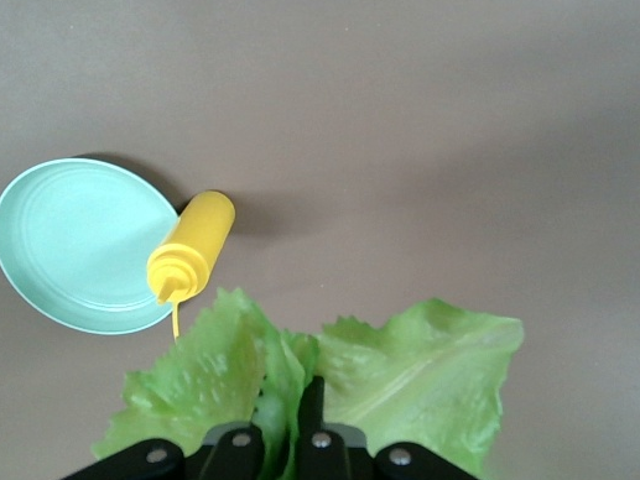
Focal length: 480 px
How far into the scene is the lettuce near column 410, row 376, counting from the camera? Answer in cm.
about 15.9 cm
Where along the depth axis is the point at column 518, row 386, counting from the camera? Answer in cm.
about 59.0 cm
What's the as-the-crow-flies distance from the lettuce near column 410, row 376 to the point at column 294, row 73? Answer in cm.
about 34.5 cm
